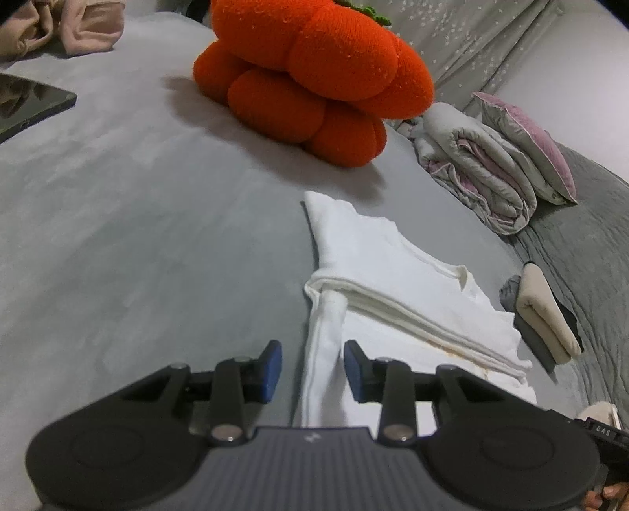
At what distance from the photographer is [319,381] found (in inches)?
6.18

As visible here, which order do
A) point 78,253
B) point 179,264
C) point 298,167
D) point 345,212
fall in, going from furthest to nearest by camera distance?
point 298,167, point 345,212, point 179,264, point 78,253

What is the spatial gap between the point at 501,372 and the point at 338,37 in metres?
0.426

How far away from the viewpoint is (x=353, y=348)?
133 millimetres

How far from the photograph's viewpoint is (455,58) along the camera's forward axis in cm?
161.6

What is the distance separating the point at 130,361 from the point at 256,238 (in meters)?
0.133

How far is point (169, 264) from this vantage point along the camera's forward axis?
0.536 ft

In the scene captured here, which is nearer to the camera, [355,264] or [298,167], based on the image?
[355,264]

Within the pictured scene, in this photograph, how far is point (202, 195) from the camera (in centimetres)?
21.9

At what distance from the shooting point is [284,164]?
33.5 cm

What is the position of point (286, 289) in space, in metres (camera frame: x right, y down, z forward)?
(-0.017, 0.007, 0.205)

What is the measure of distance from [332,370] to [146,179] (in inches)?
7.59

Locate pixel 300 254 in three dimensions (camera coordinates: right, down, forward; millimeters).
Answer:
(-9, -21, 240)

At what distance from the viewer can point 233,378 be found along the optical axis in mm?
87

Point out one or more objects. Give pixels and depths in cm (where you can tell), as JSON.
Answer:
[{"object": "orange pumpkin cushion", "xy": [315, 75], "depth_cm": 27.1}, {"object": "tablet", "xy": [28, 106]}, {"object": "rolled quilt", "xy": [480, 165], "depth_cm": 85.1}, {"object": "white T-shirt", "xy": [393, 275], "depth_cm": 26.1}]

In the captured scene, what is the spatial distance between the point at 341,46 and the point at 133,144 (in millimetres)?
227

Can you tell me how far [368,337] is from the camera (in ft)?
0.701

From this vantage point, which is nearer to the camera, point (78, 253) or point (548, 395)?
point (78, 253)
